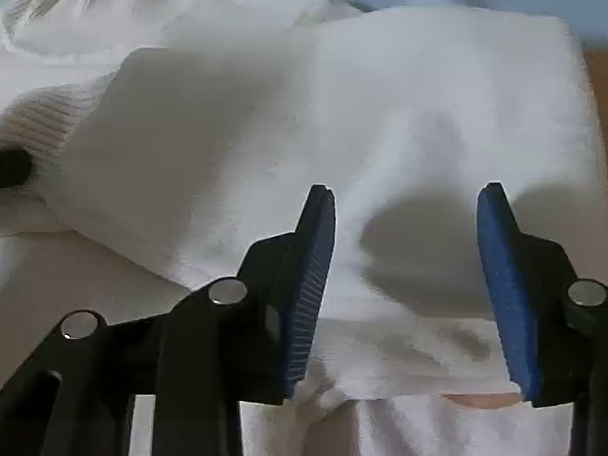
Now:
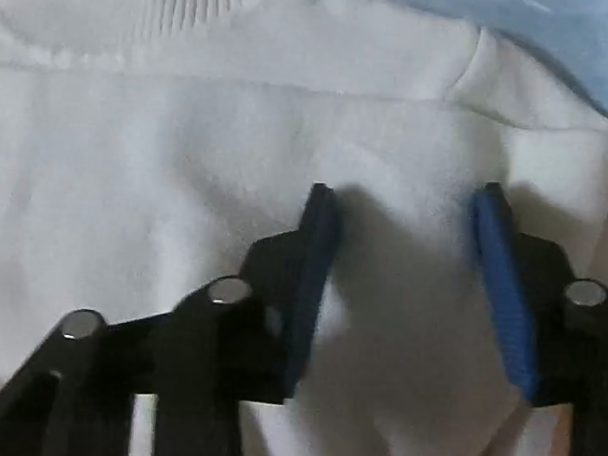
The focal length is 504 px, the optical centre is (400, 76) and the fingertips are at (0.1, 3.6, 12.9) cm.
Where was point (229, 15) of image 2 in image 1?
[175, 14]
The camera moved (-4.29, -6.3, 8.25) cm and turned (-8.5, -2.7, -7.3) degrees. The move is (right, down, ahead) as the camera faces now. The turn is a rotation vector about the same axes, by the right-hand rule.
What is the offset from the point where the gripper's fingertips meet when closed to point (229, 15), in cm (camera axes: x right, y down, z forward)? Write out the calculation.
In image 1: (175, 14)
Lens distortion: too large to triangulate
Estimated depth ≈ 16.4 cm
Right of the camera ≈ -5.8 cm
Down from the camera ≈ -2.1 cm
From the fingertips = (right, down, depth) − fingertips = (-5.8, -2.1, 16.4) − (0.1, 3.6, 12.9) = (-5.9, -5.7, 3.5) cm
Is that point where the fingertips would close? no
